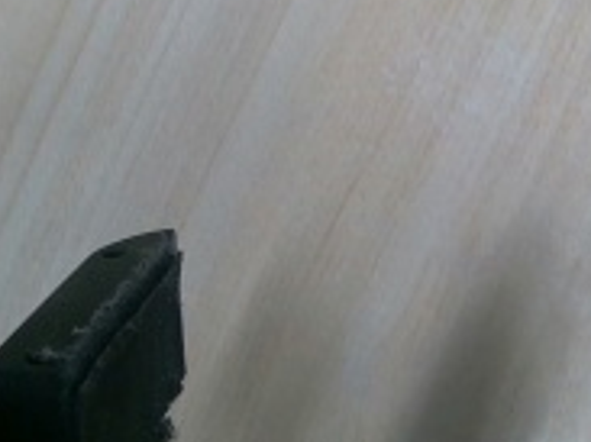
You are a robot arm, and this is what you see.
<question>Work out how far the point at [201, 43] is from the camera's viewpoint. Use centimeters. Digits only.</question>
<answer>13.6</answer>
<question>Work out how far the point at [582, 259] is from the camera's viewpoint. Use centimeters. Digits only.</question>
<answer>12.7</answer>
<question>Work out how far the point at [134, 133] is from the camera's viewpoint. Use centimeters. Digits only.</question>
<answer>13.4</answer>
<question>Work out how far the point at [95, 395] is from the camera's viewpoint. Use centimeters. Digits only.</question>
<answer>7.0</answer>
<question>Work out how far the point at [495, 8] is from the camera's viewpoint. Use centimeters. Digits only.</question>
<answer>13.4</answer>
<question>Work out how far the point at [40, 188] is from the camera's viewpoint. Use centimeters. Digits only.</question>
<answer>13.4</answer>
